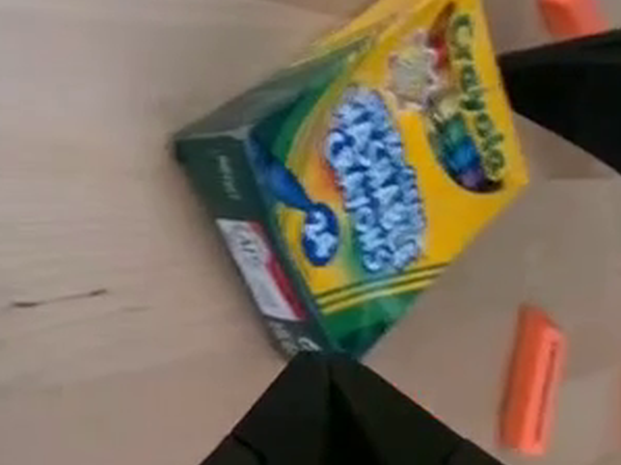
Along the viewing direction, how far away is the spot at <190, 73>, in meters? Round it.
The spot at <190, 73> sits about 0.16 m away.
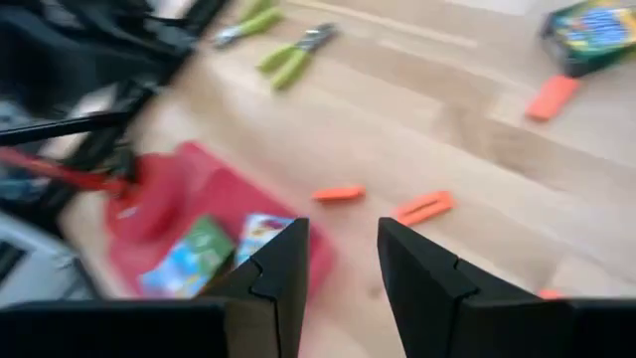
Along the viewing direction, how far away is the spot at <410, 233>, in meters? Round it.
The spot at <410, 233> sits about 0.09 m away.
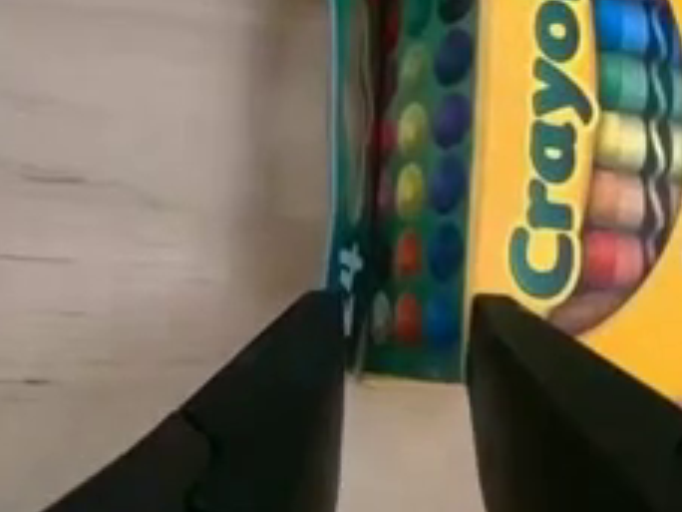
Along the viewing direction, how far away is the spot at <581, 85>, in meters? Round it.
The spot at <581, 85> sits about 0.12 m away.
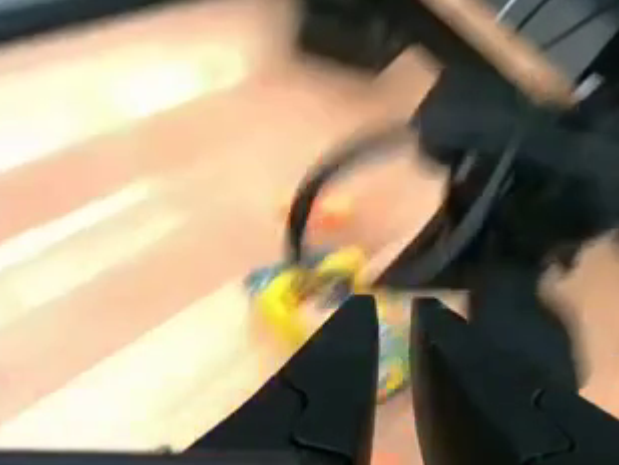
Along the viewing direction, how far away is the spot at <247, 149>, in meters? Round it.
The spot at <247, 149> sits about 0.52 m away.
